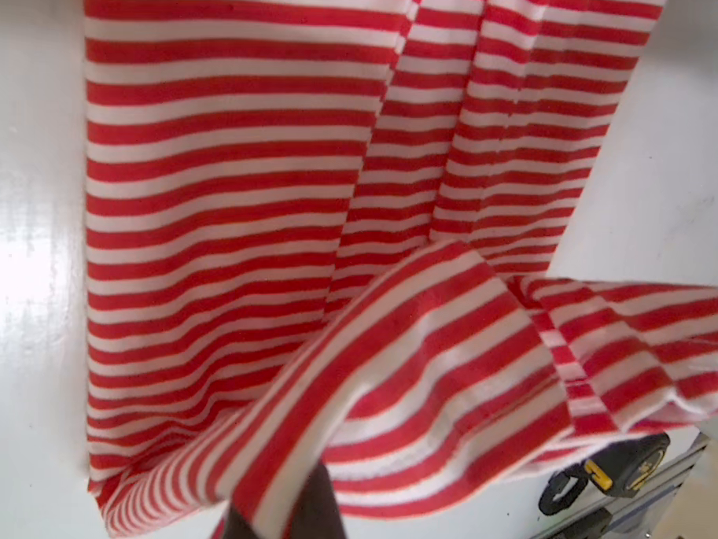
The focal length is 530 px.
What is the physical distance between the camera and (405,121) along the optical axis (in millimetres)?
178

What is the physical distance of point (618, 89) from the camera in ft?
0.763

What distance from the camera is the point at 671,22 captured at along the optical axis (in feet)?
0.814

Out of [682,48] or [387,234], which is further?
[682,48]

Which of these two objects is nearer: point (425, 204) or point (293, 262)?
point (293, 262)

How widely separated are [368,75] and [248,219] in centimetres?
5.5

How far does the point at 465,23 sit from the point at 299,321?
0.110 metres

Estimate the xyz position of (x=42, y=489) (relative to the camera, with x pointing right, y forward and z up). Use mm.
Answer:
(-108, 176, -69)

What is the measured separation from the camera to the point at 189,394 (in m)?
0.176

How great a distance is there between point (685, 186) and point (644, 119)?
8.4 cm

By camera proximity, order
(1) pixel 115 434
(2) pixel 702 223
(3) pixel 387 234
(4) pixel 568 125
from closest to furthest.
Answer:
(1) pixel 115 434 → (3) pixel 387 234 → (4) pixel 568 125 → (2) pixel 702 223

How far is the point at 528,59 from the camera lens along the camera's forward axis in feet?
0.617

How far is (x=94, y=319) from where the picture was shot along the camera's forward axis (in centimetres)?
14.5

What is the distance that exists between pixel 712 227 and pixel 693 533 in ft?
1.697

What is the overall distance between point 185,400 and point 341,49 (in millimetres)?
117

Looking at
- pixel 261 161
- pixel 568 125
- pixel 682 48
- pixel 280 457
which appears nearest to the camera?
pixel 280 457

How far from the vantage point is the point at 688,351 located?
0.596 ft

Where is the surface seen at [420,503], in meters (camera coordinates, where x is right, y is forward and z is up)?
(0.011, 0.118, -0.044)

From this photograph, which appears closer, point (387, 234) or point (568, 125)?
point (387, 234)

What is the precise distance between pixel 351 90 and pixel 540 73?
0.088 metres

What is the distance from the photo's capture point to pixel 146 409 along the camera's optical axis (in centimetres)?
17.0

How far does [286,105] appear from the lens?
14.5cm

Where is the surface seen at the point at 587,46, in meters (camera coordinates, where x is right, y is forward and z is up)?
(0.087, 0.211, 0.082)
